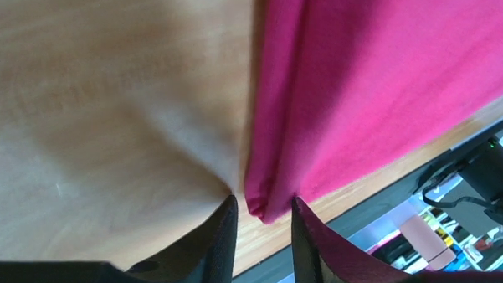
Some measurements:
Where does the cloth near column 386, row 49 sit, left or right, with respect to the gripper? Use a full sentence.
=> To grasp the cloth near column 386, row 49, the jaws have to slide right.
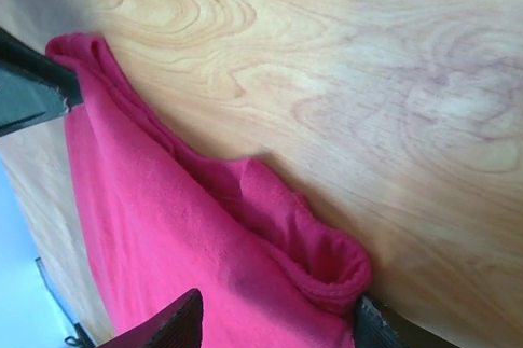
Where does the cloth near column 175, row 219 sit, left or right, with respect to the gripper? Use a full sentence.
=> To grasp the cloth near column 175, row 219, the jaws have to slide left.
